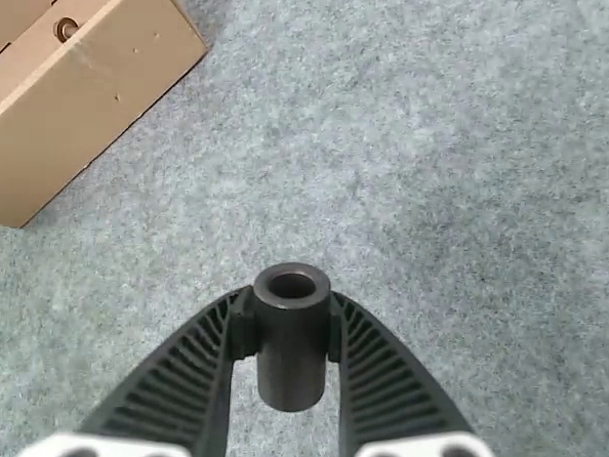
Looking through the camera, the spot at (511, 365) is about 20 cm away.
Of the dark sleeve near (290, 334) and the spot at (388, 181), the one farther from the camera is the spot at (388, 181).
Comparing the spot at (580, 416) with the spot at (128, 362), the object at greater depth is the spot at (128, 362).
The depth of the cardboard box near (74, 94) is 29 cm.
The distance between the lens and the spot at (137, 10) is 27 cm.
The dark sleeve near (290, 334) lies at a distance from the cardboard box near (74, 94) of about 24 cm.
